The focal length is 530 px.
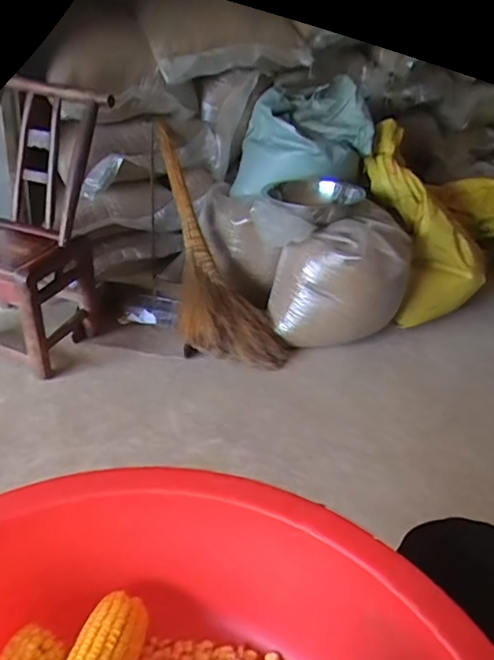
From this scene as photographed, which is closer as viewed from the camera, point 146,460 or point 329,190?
point 146,460

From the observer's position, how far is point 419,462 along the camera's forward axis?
1221 millimetres

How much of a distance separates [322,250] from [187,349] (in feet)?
1.434

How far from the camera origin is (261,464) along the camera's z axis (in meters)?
1.183

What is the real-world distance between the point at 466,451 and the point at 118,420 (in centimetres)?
83.0

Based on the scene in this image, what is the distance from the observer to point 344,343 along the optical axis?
162.0 centimetres

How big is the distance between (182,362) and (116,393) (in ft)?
0.664

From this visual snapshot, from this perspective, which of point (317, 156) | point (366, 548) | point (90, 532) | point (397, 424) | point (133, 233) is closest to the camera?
point (366, 548)

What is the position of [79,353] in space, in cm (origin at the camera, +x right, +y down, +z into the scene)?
(-45.3, 6.3, 142.9)

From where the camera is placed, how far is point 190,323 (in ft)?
4.476

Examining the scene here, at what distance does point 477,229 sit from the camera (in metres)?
2.082

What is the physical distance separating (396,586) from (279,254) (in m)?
1.169

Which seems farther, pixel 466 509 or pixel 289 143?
pixel 289 143

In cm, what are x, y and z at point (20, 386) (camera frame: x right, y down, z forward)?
(-55.2, 13.7, 128.7)

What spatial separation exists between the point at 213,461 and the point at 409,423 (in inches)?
19.71

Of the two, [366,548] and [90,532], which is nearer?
[366,548]

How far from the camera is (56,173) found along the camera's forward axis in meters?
1.300

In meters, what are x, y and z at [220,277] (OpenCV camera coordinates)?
(-0.073, -0.146, 1.475)

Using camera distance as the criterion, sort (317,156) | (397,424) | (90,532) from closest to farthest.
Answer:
1. (90,532)
2. (397,424)
3. (317,156)

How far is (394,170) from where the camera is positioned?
1554 mm

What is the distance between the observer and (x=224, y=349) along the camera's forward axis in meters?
1.389

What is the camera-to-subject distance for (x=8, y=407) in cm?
120.2

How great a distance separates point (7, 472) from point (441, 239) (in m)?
1.342
